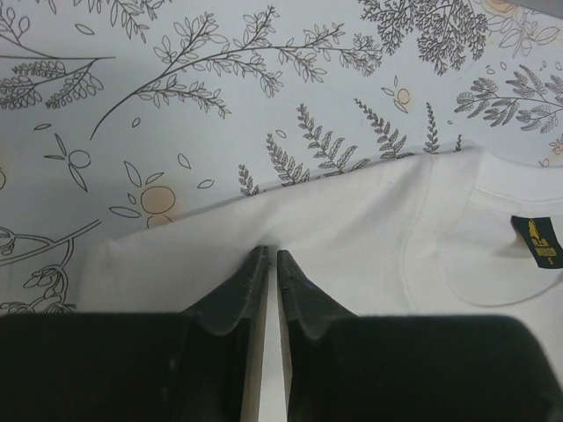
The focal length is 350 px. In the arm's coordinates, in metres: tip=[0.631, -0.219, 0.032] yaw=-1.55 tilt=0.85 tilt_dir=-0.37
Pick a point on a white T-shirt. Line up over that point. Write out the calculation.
White T-shirt: pixel (411, 235)
Where the gripper would land: (267, 253)
Gap right in the image ≈ 0.075 m
Gap up in the image ≈ 0.004 m
Image right, in the arm's axes = (cos(yaw), sin(yaw)) = (cos(-1.55), sin(-1.55)) = (0.021, -1.000)
Image up, in the arm's axes = (-sin(yaw), cos(yaw)) = (1.000, 0.021)
Move = gap right × image right + gap up × image up = 0.075 × (0.021, -1.000) + 0.004 × (1.000, 0.021) = (0.006, -0.075) m
Target = tip + move = (0.631, -0.219) + (0.006, -0.075) = (0.637, -0.294) m
Distance to move = √(0.006² + (-0.075)²) = 0.075 m
Already lined up (within 0.02 m)? 0.075 ≥ 0.02, so no
